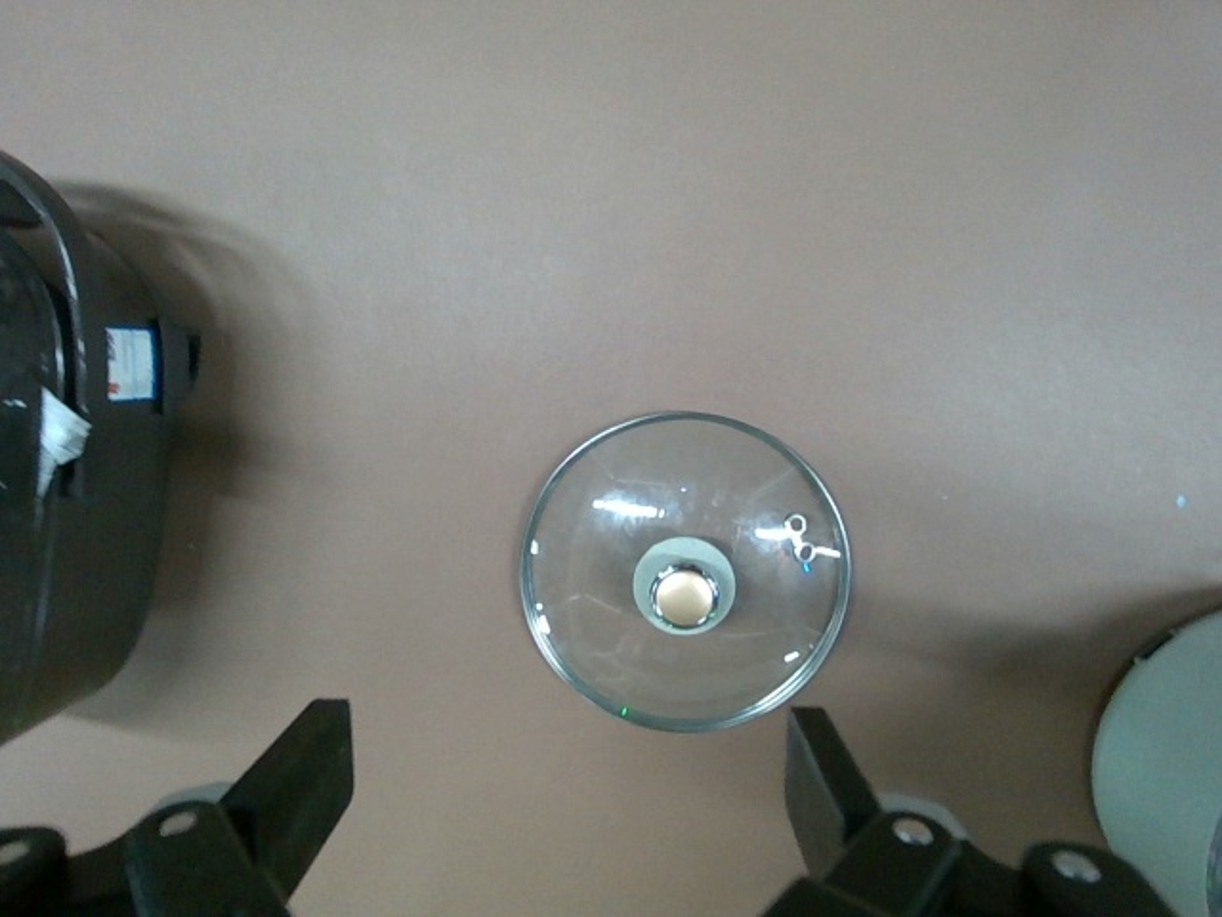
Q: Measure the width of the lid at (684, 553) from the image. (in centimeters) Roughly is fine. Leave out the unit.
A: 24
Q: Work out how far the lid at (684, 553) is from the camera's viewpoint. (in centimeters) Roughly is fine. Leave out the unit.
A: 51
